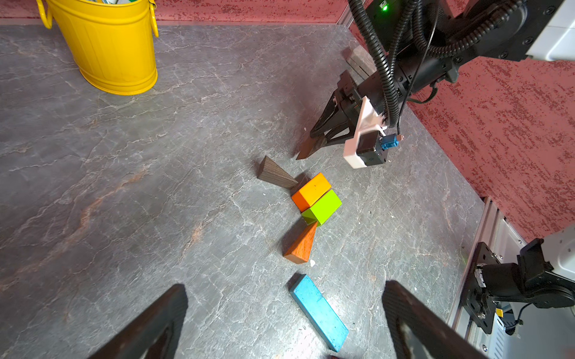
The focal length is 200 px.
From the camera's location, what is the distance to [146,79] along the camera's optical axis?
0.292m

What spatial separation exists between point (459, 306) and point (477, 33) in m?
0.442

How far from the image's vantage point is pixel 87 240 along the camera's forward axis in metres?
0.210

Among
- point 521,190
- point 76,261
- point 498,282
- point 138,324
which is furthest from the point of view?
point 521,190

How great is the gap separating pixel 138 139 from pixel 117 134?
0.93 inches

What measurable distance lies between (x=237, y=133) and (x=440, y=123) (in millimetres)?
673

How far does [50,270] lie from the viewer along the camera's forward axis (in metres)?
0.191

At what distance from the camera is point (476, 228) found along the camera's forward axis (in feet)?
1.761

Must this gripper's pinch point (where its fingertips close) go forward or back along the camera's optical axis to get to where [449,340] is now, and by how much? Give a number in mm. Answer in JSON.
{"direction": "back", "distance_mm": 34}

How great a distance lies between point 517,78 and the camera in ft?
1.665

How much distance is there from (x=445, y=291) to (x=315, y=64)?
1.825 ft

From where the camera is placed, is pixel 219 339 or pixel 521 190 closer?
pixel 219 339

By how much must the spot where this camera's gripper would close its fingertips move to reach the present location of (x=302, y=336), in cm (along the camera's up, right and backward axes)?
(-14.0, 2.2, -16.3)

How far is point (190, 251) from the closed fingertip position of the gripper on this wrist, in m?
0.191

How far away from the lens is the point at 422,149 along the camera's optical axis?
58.4 cm

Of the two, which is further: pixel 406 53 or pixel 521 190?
pixel 521 190

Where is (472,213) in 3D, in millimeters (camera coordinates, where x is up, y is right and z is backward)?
(-92, 520, -560)

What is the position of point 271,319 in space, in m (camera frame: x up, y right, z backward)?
(-0.165, -0.018, -0.251)

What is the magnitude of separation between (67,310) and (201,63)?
1.196 ft

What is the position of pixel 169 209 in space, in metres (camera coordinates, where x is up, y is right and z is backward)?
(-0.037, -0.146, -0.254)

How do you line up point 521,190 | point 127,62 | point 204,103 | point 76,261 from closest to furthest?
1. point 76,261
2. point 127,62
3. point 204,103
4. point 521,190

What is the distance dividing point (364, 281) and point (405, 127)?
46.0cm

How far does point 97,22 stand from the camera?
20.8cm

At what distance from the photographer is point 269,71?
1.448 feet

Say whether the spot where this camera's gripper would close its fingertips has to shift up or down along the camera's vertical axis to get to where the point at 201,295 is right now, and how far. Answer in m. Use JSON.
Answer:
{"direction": "down", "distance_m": 0.076}

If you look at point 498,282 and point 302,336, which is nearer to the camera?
point 302,336

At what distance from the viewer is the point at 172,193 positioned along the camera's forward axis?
26.2cm
